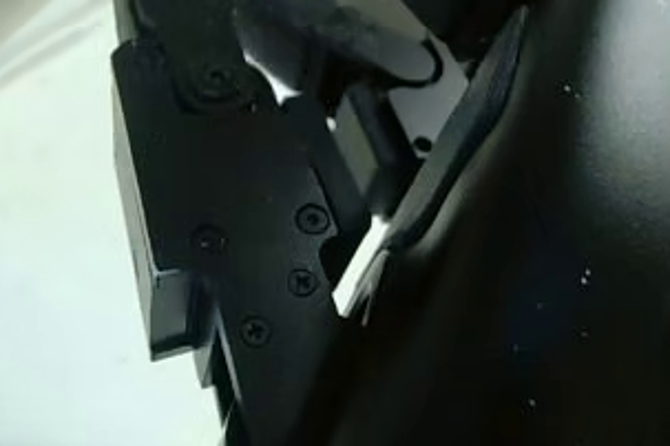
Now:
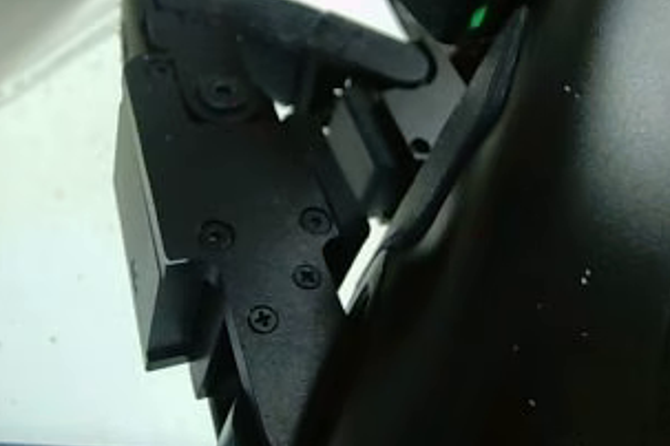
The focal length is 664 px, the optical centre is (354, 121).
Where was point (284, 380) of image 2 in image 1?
moved
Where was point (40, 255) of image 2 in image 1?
out of view
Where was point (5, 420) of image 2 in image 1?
out of view
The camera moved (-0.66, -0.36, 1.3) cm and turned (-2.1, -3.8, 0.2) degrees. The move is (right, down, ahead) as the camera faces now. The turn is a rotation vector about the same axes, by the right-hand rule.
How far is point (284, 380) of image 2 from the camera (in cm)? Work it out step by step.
Match in image 1: it moved, so can't triangulate
Depth ≈ 6.6 cm
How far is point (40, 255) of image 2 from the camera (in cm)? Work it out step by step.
Match in image 1: out of view, so can't triangulate
Depth ≈ 24.8 cm
